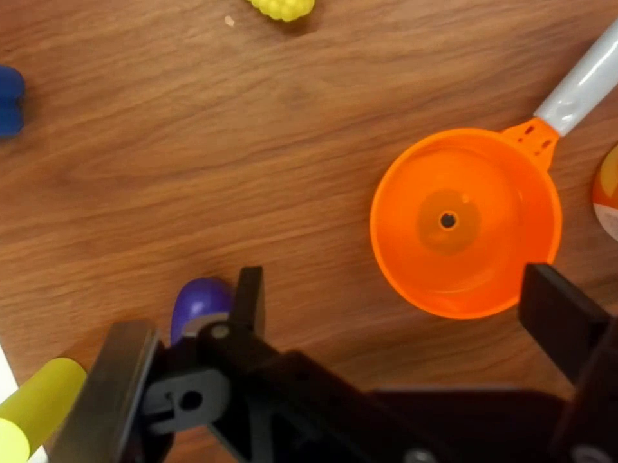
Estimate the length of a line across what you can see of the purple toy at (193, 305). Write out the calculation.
Real span ≈ 3.4 cm
Edges: (172, 318), (228, 285)
Apparent span = sqrt((228 - 172)^2 + (318 - 285)^2) = 65 px
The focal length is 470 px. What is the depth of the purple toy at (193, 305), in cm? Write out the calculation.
Depth = focal length * real span / apparent span = 470 * 3.4 / 65 = 24.6 cm
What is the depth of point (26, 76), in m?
0.255
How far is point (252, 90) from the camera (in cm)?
25.0
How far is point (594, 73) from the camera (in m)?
0.211
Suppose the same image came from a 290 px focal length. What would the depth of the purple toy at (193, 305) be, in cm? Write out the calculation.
Depth = focal length * real span / apparent span = 290 * 3.4 / 65 = 15.2 cm
